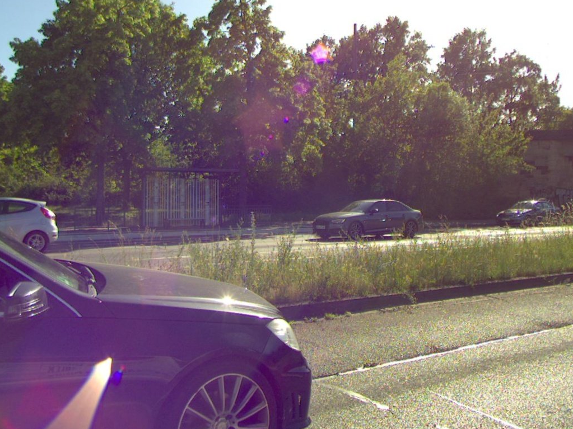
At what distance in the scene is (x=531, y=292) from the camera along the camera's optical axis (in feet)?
27.7

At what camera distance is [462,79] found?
2557 inches

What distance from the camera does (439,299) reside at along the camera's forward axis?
7.57 m

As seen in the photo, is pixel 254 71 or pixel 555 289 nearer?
pixel 555 289

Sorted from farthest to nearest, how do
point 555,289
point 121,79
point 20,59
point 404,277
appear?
point 121,79 > point 20,59 > point 555,289 > point 404,277

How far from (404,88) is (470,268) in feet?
102

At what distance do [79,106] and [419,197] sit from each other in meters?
23.1

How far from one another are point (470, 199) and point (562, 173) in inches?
439

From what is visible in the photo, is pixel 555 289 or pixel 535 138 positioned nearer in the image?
pixel 555 289

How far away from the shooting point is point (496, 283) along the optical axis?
8.74 metres

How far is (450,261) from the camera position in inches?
350

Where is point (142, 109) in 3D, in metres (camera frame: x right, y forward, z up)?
(-7.78, 28.94, 5.45)

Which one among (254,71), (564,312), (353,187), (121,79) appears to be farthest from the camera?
(353,187)

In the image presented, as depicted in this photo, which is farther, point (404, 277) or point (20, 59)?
point (20, 59)

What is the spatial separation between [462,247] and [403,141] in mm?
28964

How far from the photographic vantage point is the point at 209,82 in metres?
27.1

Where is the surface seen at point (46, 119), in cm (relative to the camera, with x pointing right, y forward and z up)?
(-1168, 2572, 444)

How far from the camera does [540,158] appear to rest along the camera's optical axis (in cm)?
4353

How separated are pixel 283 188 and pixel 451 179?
10.8 m

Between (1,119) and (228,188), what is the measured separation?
656 inches

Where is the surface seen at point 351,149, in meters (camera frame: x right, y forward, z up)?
(4.06, 35.55, 4.02)

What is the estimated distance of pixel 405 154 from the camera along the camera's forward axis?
36.8 metres

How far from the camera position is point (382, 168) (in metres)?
34.7
